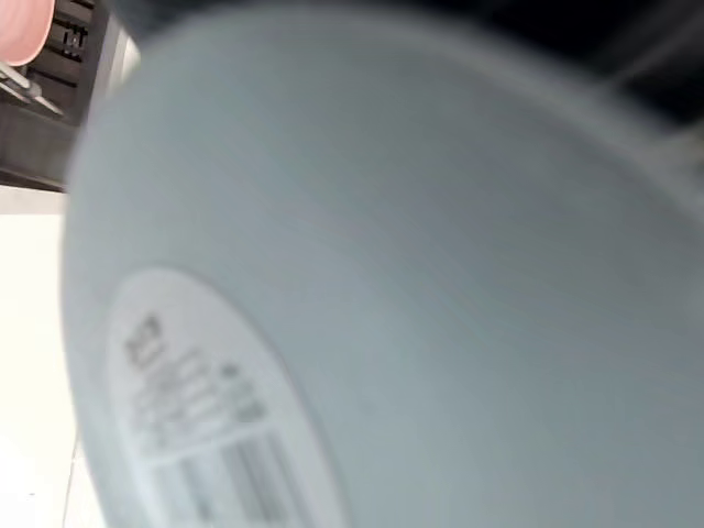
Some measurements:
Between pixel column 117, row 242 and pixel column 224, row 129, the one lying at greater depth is pixel column 117, row 242.
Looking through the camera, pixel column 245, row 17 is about 3 inches away.
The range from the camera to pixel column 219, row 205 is 3 inches.
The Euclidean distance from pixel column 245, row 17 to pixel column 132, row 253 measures 3 inches.
